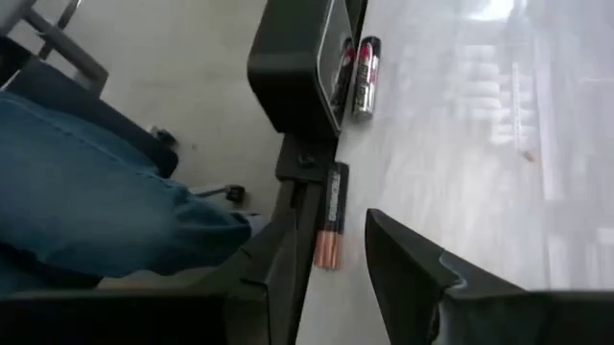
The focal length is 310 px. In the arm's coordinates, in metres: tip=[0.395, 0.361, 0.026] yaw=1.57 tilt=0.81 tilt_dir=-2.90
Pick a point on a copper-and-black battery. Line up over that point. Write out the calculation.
Copper-and-black battery: pixel (332, 216)
Spot straight below the gripper: (341, 234)
Gap right in the image ≈ -0.003 m
Gap up in the image ≈ 0.007 m
Image right, in the arm's axes = (cos(yaw), sin(yaw)) = (cos(1.57), sin(1.57)) = (0.001, 1.000)
Image up, in the arm's axes = (-sin(yaw), cos(yaw)) = (-1.000, 0.001)
Move = gap right · image right + gap up · image up = -0.003 · (0.001, 1.000) + 0.007 · (-1.000, 0.001) = (-0.007, -0.003) m
Goal = tip + move = (0.395, 0.361) + (-0.007, -0.003) = (0.388, 0.358) m
Length of the move = √((-0.007)² + (-0.003)²) = 0.008 m
Lined up to begin with (within 0.02 m)? 0.008 < 0.02, so yes
